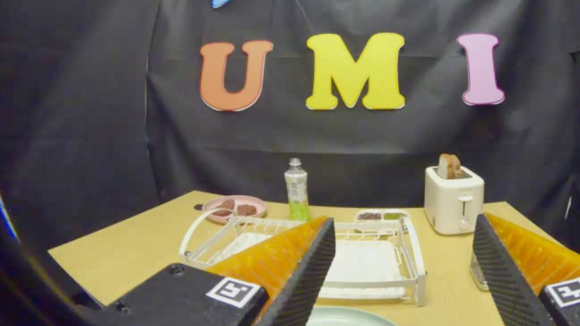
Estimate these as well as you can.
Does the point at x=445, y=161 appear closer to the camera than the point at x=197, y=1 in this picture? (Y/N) Y
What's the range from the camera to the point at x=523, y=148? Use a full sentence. In this image, the depth of the point at x=523, y=148 is roughly 81.2 centimetres.
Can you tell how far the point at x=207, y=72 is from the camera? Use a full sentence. From the viewpoint of this photo, the point at x=207, y=72 is 110.1 centimetres away.
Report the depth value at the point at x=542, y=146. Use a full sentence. From the lens, the point at x=542, y=146 is about 76.7 centimetres away.
